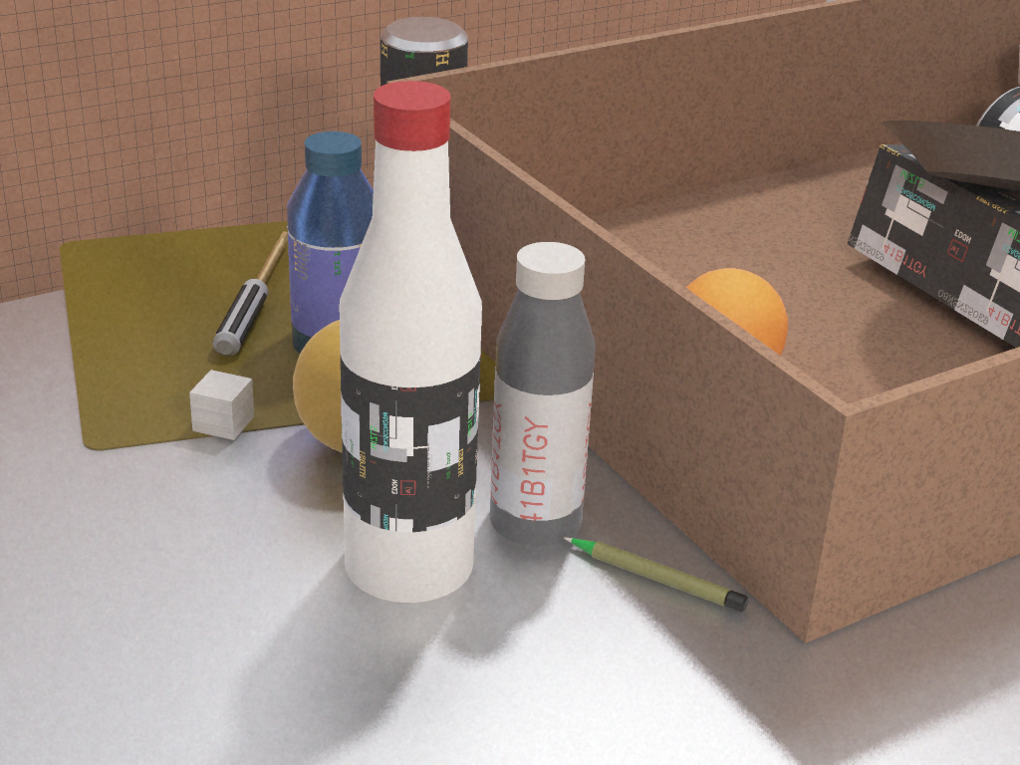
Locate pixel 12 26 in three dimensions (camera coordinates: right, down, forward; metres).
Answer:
(-0.369, -0.264, 1.180)

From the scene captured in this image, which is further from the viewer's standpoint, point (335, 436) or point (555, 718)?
point (335, 436)

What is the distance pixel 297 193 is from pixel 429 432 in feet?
0.763

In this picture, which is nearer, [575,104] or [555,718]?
[555,718]

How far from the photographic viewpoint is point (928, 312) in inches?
37.66

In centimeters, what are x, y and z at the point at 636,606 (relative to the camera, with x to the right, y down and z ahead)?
(5.7, 10.1, 72.1)

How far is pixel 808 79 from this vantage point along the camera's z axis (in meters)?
1.093

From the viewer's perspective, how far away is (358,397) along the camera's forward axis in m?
0.669

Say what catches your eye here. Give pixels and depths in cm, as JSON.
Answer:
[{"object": "screwdriver", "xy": [246, 307], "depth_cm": 90.4}]

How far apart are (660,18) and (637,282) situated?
2.620ft

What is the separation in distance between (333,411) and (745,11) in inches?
35.55

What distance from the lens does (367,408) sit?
668 millimetres

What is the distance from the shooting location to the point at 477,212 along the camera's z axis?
868mm

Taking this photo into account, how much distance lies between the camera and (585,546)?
74.8 cm

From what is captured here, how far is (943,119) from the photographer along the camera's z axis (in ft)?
3.894

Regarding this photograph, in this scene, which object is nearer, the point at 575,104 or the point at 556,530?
the point at 556,530

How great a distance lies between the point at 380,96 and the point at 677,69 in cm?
44.9

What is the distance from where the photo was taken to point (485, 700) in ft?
2.185
